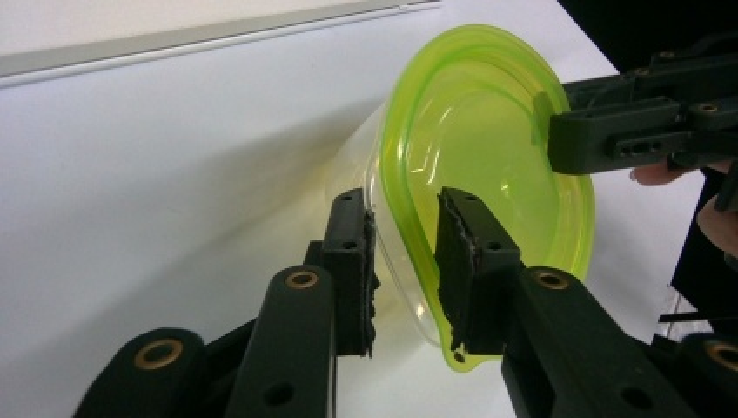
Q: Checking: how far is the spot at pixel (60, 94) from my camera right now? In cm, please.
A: about 13.7 centimetres
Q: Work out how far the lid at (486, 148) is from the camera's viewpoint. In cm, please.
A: about 13.3 centimetres
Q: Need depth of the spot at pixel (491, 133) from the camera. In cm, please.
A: about 13.3 centimetres
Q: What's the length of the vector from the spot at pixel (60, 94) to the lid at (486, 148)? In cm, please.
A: about 15.5 centimetres
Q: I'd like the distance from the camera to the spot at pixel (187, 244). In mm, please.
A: about 135 millimetres
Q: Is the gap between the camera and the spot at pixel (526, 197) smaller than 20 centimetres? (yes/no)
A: yes
